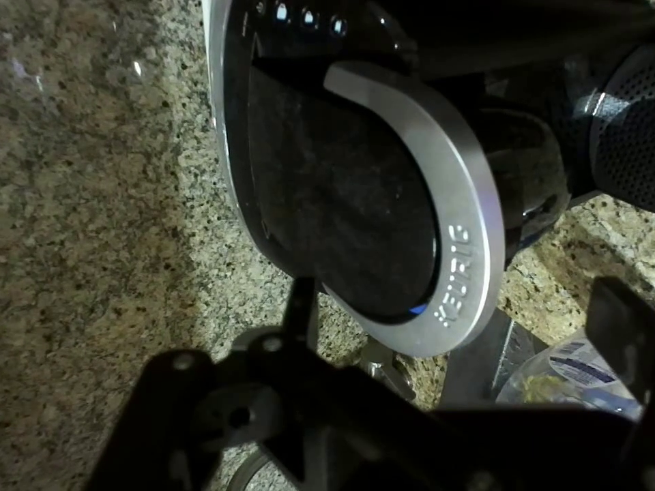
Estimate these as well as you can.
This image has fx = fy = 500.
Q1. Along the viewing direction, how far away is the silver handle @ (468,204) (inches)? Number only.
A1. 7.0

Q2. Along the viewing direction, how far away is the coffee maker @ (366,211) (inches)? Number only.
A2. 8.8

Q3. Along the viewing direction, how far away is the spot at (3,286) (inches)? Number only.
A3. 18.5

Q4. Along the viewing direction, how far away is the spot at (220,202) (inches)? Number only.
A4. 21.6

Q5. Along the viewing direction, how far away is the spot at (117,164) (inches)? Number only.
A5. 18.6

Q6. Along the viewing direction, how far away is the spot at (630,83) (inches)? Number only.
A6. 14.4

